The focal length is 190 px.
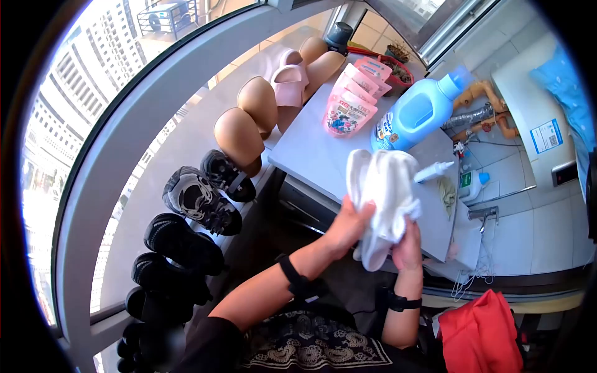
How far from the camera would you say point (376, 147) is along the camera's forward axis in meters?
0.533

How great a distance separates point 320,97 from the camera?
0.561 metres

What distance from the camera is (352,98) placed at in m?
0.401

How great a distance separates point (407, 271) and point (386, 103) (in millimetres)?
602

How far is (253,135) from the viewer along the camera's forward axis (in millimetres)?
449

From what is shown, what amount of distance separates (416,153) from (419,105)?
72.8 cm

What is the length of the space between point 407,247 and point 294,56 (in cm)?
63.3

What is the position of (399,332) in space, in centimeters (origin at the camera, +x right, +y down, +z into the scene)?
(18.4, 28.0, 28.2)

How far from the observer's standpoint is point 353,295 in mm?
1279

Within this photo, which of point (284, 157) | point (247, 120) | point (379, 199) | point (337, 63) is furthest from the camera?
point (337, 63)

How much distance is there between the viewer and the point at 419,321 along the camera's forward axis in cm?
29.7

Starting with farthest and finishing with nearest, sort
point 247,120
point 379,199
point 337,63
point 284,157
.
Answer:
point 337,63 > point 284,157 > point 247,120 > point 379,199

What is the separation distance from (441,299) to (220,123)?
4.644ft

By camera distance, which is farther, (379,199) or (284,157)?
(284,157)

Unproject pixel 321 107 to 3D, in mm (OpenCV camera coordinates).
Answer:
(38, -272, 547)

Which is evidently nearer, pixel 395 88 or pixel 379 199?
pixel 379 199

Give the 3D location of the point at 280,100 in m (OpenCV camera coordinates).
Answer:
(-0.088, -0.291, 0.532)

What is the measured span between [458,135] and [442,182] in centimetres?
37.8

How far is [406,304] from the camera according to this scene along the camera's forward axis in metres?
0.310

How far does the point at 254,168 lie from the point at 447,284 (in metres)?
1.162

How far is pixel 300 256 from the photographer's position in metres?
0.297

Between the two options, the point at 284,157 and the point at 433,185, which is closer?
the point at 284,157

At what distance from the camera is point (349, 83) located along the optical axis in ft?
1.364
